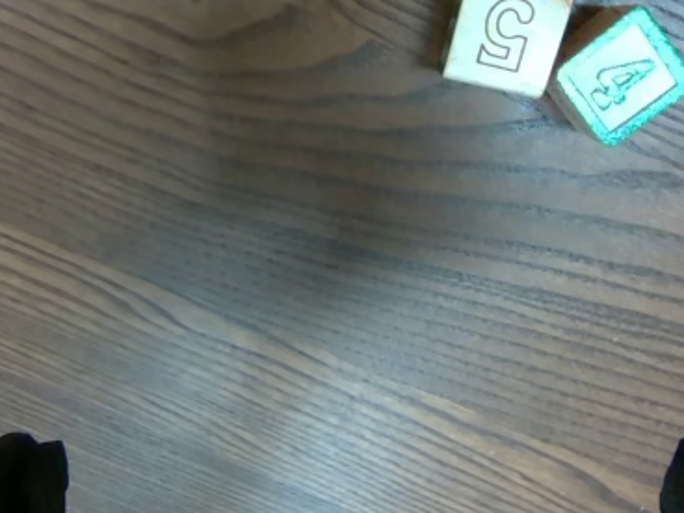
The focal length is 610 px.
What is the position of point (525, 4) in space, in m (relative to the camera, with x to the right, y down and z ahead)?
(0.052, -0.072, 0.171)

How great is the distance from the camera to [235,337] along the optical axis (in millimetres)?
253

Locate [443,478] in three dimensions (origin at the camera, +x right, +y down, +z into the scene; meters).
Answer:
(0.045, 0.099, 0.268)

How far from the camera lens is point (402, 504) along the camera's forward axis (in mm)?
275

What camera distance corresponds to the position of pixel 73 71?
0.221 m

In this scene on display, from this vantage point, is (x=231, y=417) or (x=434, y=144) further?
(x=231, y=417)

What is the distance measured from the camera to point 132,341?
25.9cm

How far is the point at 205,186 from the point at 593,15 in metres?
0.148

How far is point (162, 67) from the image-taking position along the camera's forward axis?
21.7 centimetres

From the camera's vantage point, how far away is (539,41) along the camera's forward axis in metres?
0.175

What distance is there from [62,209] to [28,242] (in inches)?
0.89

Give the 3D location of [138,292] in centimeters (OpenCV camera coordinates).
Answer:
(-8.5, 1.5, 25.1)

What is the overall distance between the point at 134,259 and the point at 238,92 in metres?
0.081

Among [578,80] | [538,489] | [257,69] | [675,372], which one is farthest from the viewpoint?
[538,489]

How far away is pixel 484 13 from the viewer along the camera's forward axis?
0.568 ft

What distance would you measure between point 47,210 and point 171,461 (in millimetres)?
127

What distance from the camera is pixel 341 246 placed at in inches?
9.23

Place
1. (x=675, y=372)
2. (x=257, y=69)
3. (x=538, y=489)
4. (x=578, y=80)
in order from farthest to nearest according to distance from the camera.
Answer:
(x=538, y=489) → (x=675, y=372) → (x=257, y=69) → (x=578, y=80)

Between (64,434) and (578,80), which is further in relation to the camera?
(64,434)

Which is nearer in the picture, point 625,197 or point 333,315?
point 625,197

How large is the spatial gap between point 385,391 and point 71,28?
0.606 ft

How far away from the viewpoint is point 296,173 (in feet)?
0.742

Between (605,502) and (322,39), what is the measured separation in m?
0.227
